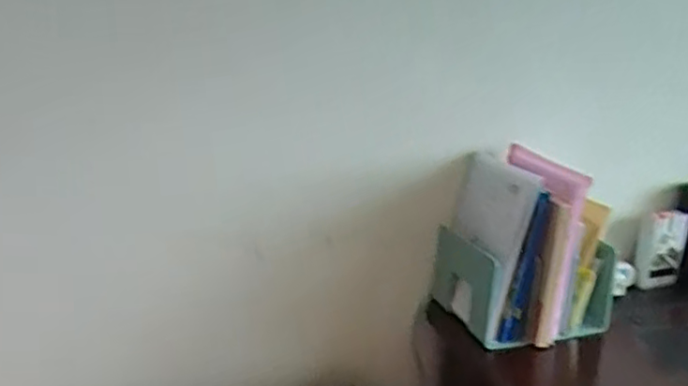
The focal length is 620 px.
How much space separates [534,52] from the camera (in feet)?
3.498

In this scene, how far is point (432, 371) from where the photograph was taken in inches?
56.41

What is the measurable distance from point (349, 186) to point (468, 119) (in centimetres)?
24.4

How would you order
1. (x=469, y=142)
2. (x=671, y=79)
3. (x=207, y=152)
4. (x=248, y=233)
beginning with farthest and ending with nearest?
(x=671, y=79), (x=469, y=142), (x=248, y=233), (x=207, y=152)

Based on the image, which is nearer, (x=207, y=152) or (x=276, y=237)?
(x=207, y=152)

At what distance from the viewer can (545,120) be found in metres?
1.227

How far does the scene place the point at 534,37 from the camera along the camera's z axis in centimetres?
104.2

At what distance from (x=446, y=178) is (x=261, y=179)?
1.498ft

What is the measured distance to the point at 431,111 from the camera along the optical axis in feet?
3.321

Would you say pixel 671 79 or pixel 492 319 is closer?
pixel 492 319

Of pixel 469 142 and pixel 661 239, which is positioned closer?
pixel 469 142

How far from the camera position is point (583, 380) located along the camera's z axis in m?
1.162

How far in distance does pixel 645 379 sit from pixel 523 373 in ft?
1.084

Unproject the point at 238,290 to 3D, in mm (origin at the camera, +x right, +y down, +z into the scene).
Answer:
(-204, 190, 1192)

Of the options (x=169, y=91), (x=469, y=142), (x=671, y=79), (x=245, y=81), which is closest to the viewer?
(x=169, y=91)

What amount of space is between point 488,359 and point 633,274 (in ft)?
1.533

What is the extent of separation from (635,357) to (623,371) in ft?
0.155

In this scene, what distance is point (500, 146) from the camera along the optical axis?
1.206m

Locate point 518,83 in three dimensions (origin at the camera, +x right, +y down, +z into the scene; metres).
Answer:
(0.313, -0.196, 1.102)

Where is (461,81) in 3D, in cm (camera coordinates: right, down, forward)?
(18.9, -18.0, 99.1)

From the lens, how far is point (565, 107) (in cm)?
122.8

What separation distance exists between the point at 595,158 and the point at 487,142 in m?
0.339

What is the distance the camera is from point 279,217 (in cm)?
104.7
